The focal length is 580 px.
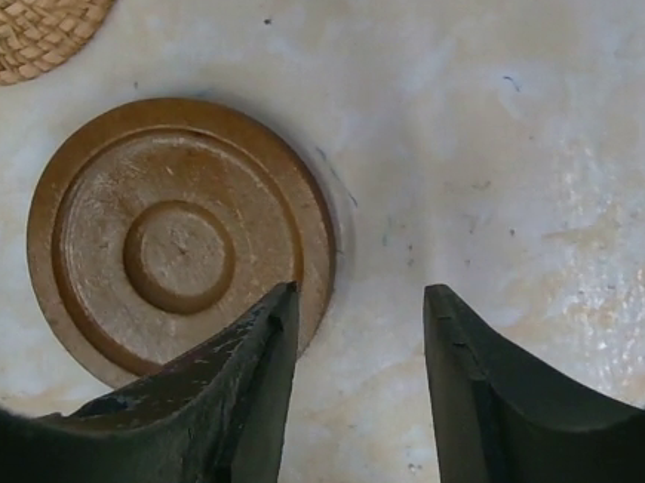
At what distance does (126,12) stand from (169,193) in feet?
0.211

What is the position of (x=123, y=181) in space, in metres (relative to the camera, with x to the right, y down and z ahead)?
(-0.068, -0.021, 0.205)

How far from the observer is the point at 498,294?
196 millimetres

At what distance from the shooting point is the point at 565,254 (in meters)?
0.190

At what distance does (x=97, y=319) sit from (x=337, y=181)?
0.101 m

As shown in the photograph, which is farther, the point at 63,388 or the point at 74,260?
the point at 63,388

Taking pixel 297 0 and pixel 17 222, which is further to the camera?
pixel 17 222

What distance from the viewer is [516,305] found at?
19.6 centimetres

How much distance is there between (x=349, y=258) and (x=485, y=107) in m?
0.069

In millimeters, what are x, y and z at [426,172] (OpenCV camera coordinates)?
(35, -23, 194)

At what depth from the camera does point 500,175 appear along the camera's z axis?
0.189 metres

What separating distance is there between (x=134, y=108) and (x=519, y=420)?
171 mm

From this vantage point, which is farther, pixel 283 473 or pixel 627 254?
pixel 283 473

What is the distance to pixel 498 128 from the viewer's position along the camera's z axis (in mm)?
186

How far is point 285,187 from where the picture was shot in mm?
193

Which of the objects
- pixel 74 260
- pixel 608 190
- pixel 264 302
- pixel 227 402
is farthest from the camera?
pixel 74 260

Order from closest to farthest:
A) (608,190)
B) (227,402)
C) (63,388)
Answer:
(227,402)
(608,190)
(63,388)

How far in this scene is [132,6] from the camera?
0.662 feet

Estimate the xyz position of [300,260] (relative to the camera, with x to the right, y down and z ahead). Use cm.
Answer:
(-0.7, 0.6, 19.8)

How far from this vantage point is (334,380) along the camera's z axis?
21.4cm

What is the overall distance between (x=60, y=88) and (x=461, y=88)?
0.142m

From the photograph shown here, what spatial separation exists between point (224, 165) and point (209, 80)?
0.102ft

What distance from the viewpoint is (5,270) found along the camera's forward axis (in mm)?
230
